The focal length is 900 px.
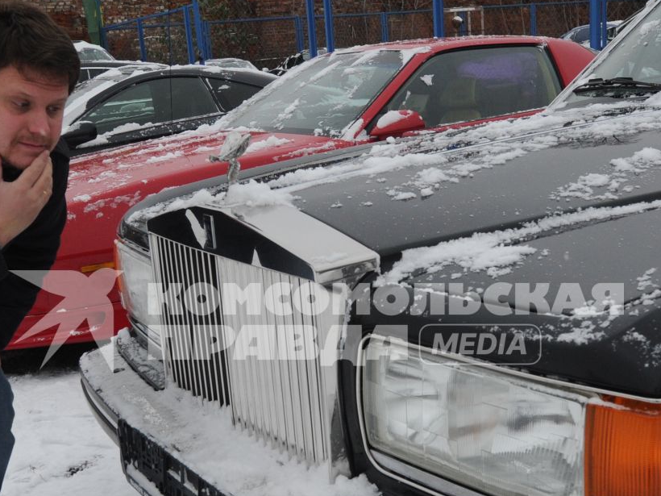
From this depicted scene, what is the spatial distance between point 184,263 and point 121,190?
224 centimetres

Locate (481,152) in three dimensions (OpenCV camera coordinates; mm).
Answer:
(423, -265, 2569)

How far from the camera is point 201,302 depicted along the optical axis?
2237 mm

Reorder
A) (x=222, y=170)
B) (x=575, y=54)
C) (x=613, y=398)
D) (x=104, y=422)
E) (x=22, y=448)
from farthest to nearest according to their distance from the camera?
(x=575, y=54) > (x=222, y=170) > (x=22, y=448) > (x=104, y=422) > (x=613, y=398)

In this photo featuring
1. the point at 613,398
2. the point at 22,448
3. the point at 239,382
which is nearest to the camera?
the point at 613,398

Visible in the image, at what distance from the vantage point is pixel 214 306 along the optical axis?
85.7 inches

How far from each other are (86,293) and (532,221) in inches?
120

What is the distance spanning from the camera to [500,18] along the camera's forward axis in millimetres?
22979

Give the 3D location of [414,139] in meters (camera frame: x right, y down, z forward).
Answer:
(0.28, -0.36, 3.08)

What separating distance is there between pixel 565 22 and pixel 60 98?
20818mm

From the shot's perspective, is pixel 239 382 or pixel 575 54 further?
pixel 575 54

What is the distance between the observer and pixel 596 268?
5.14ft

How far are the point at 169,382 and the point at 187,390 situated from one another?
96 mm

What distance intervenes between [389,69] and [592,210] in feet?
11.6

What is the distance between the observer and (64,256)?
4.29 m

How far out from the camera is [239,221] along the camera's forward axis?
1.96 metres

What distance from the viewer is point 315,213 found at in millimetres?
2062

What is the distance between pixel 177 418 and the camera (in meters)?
2.32

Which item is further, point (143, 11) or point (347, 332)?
point (143, 11)

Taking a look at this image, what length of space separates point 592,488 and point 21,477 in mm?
2704

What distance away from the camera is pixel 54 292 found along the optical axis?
4.57 m

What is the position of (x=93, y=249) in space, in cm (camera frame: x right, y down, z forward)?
(-114, 1, 432)

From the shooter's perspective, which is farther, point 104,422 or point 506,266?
point 104,422
